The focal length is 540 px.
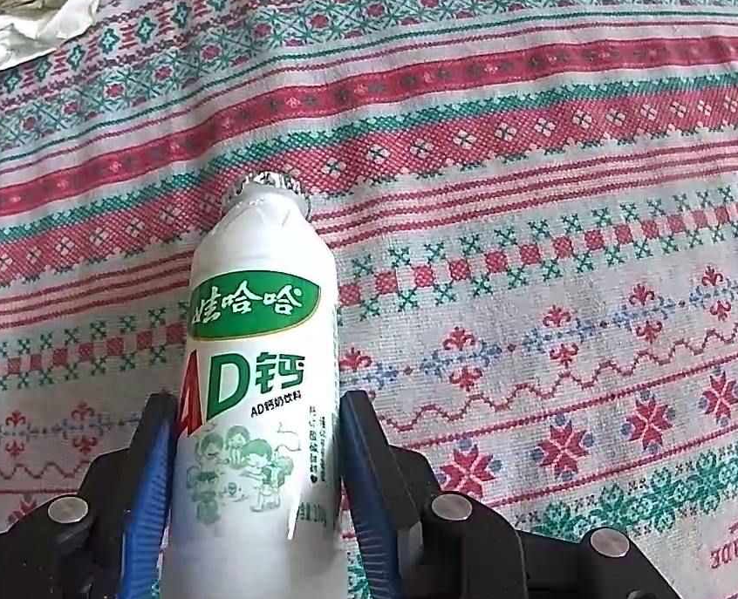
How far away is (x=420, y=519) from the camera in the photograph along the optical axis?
0.079 m

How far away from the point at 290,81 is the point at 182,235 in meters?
0.066

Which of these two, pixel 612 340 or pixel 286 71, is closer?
pixel 612 340

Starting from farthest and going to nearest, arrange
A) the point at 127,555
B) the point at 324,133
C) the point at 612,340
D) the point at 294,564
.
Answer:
the point at 324,133, the point at 612,340, the point at 294,564, the point at 127,555

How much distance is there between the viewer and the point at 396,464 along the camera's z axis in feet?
0.307

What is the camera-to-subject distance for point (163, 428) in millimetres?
98

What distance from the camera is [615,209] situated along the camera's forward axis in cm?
16.0

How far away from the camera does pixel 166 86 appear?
7.37 inches

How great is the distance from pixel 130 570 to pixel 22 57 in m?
0.224

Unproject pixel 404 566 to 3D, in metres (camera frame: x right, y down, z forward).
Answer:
(0.007, 0.039, 0.073)

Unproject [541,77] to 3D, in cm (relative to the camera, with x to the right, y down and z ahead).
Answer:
(6.4, -7.7, 17.4)

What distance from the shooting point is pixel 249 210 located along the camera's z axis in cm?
12.5

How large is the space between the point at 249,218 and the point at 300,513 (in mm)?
67

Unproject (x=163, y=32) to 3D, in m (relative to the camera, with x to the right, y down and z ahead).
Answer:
(-0.083, -0.113, 0.195)

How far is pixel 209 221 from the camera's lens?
16.8cm

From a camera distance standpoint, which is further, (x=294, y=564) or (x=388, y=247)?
(x=388, y=247)

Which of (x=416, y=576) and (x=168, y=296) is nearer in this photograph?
(x=416, y=576)

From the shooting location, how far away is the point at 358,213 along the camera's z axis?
163 millimetres

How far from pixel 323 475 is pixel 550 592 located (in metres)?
0.049

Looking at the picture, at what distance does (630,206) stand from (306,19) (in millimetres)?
135

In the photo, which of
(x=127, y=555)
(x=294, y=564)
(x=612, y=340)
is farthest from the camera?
(x=612, y=340)

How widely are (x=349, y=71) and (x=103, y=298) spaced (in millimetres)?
117

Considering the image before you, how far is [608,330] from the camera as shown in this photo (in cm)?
15.0
